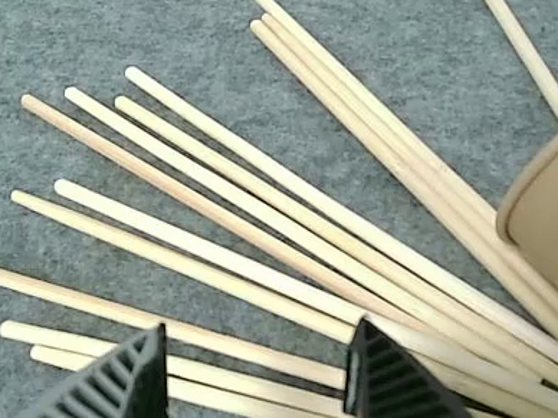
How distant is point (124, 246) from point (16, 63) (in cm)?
10.8

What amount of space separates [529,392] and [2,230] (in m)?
0.171

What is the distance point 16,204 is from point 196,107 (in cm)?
7.5

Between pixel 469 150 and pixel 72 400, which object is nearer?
pixel 72 400

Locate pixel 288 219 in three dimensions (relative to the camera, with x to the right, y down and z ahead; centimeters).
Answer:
(0.3, 0.3, 21.1)

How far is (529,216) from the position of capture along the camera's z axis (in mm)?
167

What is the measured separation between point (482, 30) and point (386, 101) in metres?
0.052

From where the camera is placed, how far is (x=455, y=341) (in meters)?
0.186

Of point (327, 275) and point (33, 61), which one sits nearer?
point (327, 275)

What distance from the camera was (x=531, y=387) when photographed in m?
0.176

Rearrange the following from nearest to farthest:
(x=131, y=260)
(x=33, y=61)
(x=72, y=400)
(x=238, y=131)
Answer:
(x=72, y=400) → (x=131, y=260) → (x=238, y=131) → (x=33, y=61)

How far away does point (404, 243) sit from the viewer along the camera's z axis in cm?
20.6

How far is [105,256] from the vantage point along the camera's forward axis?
20.9 cm

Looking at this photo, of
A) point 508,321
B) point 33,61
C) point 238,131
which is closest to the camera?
point 508,321

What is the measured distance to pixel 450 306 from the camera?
19.1 centimetres

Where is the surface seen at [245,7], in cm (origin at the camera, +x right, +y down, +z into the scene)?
(-1.4, -8.4, 27.5)

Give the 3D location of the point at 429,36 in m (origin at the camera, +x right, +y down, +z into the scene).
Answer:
(0.057, -0.066, 0.259)

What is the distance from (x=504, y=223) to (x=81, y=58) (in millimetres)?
179

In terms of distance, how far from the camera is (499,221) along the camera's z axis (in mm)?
177

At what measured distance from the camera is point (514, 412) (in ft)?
0.569

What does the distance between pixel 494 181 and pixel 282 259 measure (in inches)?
2.93

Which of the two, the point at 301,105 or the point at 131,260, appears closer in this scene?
the point at 131,260

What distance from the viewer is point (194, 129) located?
0.238 m
